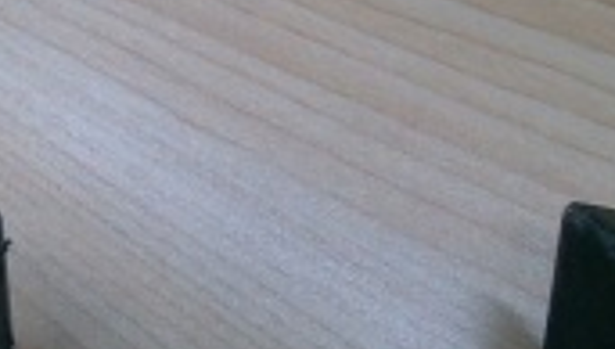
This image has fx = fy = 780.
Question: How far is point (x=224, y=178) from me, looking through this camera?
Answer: It's 0.119m away.

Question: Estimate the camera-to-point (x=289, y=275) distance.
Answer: It's roughly 0.112m from the lens.

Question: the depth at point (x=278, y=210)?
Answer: 0.117m or so.

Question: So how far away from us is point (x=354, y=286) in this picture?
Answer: Its depth is about 0.112m.

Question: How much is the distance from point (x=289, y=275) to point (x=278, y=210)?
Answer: The distance is about 0.011m.

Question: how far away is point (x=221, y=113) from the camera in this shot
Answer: Looks like 0.125m.

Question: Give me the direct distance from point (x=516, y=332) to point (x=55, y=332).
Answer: I get 0.063m.

